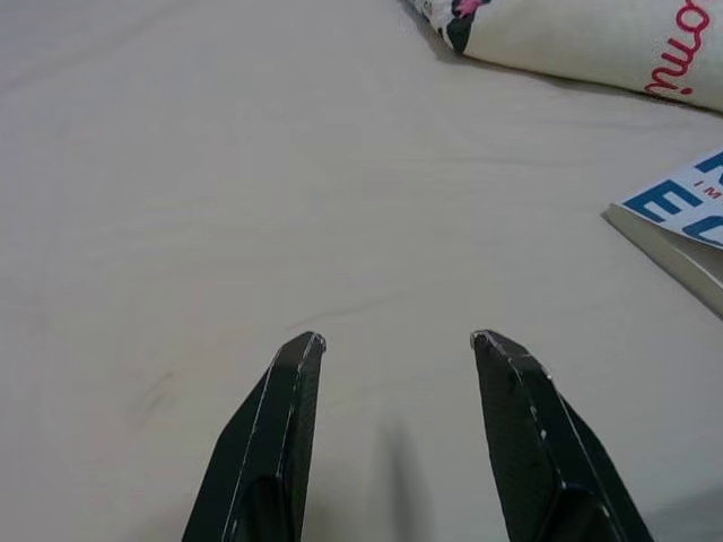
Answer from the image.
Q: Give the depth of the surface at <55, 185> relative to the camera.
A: around 336 millimetres
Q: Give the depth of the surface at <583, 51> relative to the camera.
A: around 367 millimetres
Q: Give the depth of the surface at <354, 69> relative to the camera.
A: around 417 millimetres
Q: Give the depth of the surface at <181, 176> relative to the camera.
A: around 337 millimetres
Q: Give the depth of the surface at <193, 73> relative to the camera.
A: around 427 millimetres
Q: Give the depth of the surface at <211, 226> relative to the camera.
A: around 305 millimetres
